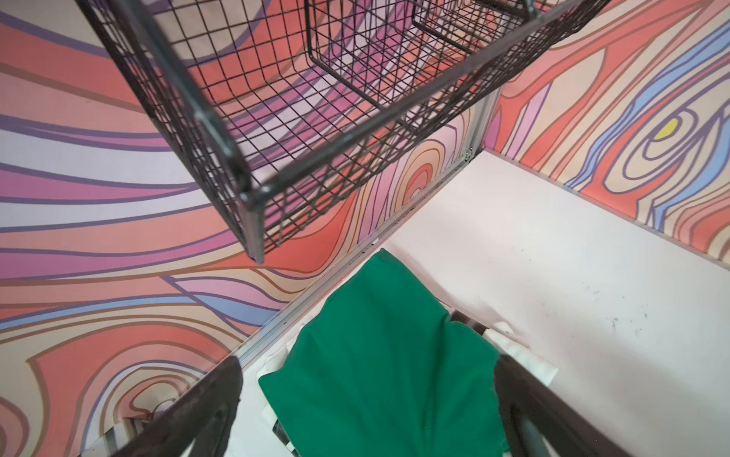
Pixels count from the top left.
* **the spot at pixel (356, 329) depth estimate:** 261 mm.
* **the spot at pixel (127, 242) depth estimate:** 208 mm.
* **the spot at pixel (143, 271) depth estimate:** 229 mm.
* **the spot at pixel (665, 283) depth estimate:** 378 mm.
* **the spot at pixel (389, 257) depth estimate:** 303 mm.
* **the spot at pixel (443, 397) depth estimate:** 228 mm.
